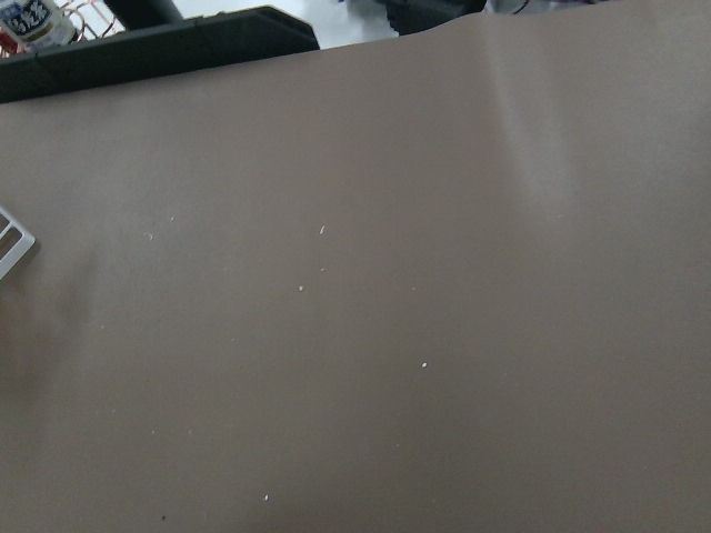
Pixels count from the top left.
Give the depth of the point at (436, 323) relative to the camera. 15.3in
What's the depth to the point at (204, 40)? 20.2in
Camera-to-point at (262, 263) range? 17.3in
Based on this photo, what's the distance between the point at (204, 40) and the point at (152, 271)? 9.4in
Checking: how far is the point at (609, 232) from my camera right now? 15.2in
